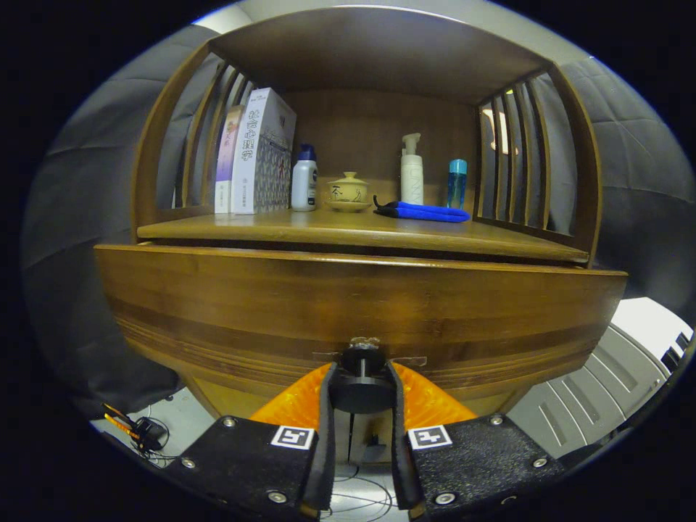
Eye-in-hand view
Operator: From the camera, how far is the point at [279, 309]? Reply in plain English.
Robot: The camera is separated from the point at [279, 309] by 14.1 centimetres.
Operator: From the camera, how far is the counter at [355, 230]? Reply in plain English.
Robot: The camera is separated from the counter at [355, 230] by 18.9 centimetres.
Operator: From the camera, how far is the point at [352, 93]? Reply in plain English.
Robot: The camera is separated from the point at [352, 93] by 43.3 centimetres.
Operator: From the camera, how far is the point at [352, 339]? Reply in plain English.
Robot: The camera is separated from the point at [352, 339] by 14.3 centimetres.
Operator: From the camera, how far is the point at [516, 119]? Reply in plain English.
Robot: The camera is separated from the point at [516, 119] by 27.4 centimetres.
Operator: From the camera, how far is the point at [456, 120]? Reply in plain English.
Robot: The camera is separated from the point at [456, 120] by 43.3 centimetres.
